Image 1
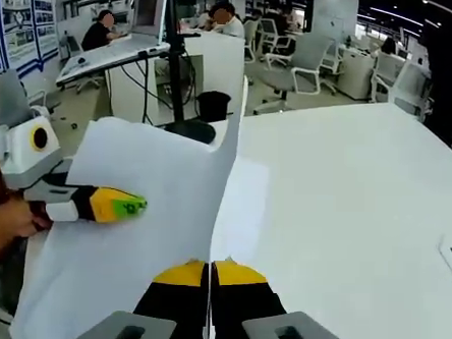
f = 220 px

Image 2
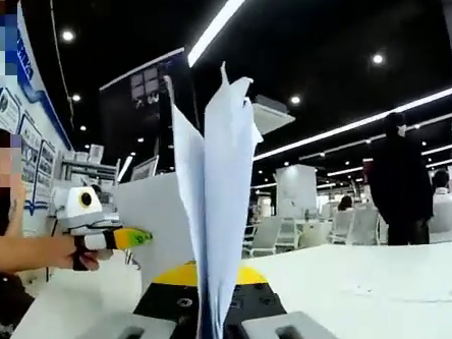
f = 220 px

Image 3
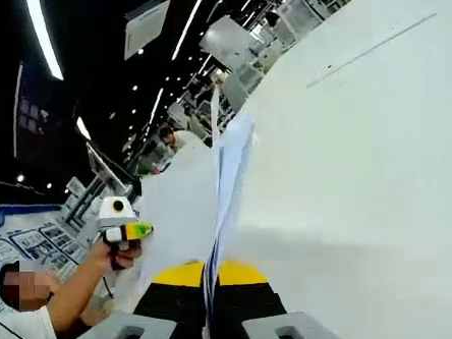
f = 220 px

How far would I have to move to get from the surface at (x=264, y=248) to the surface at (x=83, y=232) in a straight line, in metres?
Approx. 4.82 m.

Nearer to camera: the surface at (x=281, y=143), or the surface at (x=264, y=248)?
The surface at (x=264, y=248).

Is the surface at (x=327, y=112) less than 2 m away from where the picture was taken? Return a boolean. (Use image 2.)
False

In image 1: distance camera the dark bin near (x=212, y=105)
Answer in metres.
Approx. 1.76 m.

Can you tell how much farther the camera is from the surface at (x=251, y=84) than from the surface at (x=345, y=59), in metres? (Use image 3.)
Approx. 3.09 m.

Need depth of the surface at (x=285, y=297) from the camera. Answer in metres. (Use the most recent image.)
Approx. 0.12 m.

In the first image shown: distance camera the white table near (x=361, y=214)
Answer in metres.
Approx. 0.26 m.

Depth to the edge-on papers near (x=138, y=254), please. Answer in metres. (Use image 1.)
Approx. 0.19 m.

